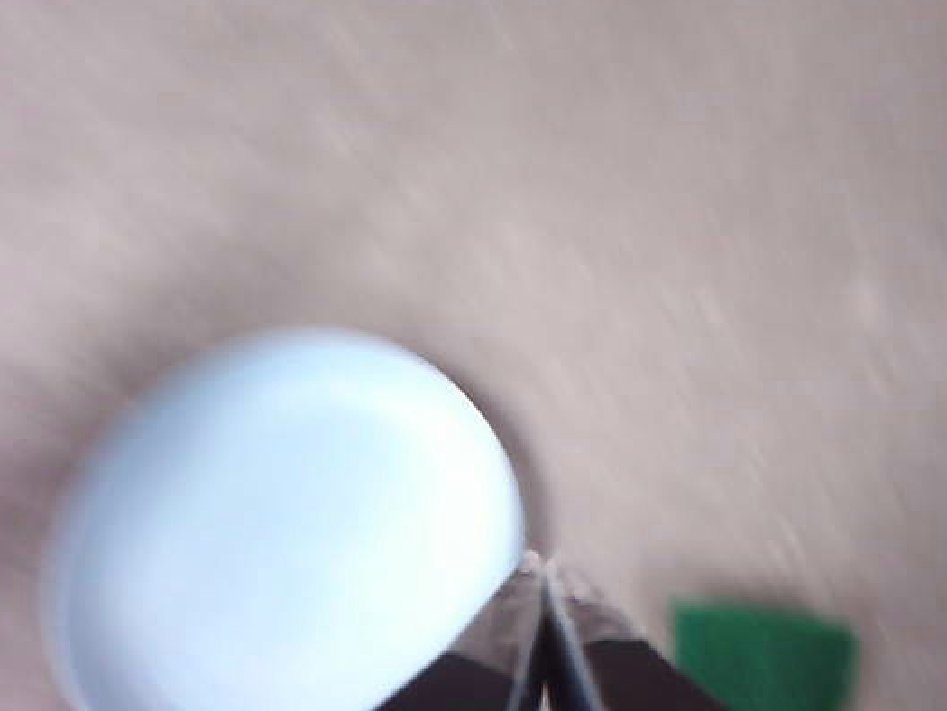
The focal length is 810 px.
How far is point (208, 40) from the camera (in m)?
0.506
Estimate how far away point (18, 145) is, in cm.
48.3
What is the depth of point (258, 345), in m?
0.405
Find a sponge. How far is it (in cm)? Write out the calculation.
Location: (778, 666)
Endpoints: (675, 655), (849, 683)
Size in the image = sqrt((849 - 675)^2 + (683 - 655)^2) = 176 px
True size: about 6.2 cm
Distance from the camera = focal length * true size / size in the image = 810 * 6.2 / 176 = 28.5 cm
